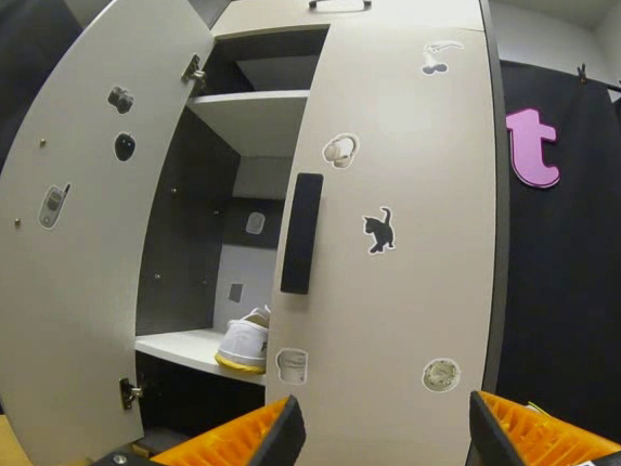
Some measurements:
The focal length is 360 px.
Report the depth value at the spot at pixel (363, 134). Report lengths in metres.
0.430 m
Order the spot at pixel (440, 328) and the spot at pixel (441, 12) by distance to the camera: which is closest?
the spot at pixel (440, 328)
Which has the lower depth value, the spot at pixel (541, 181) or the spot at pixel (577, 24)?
the spot at pixel (541, 181)
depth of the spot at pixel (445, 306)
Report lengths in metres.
0.362 m
